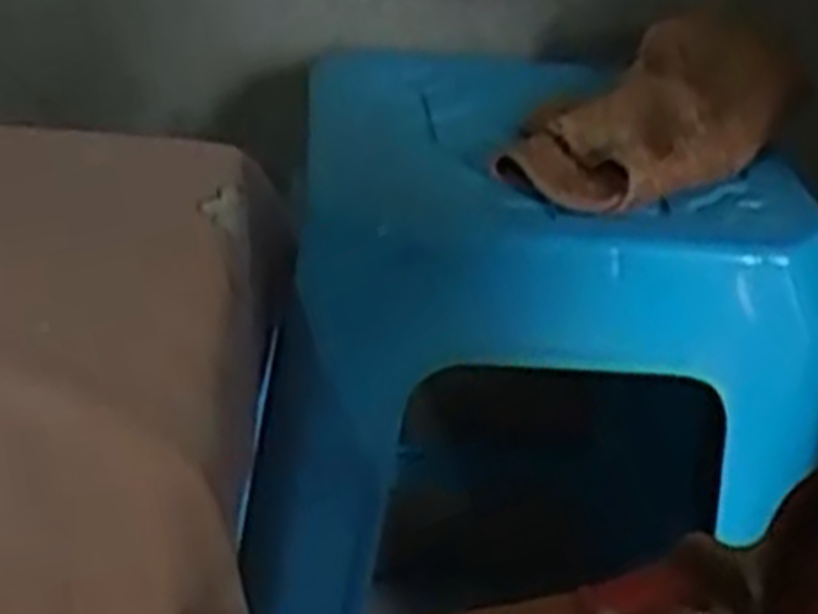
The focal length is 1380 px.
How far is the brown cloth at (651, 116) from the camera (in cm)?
79.7
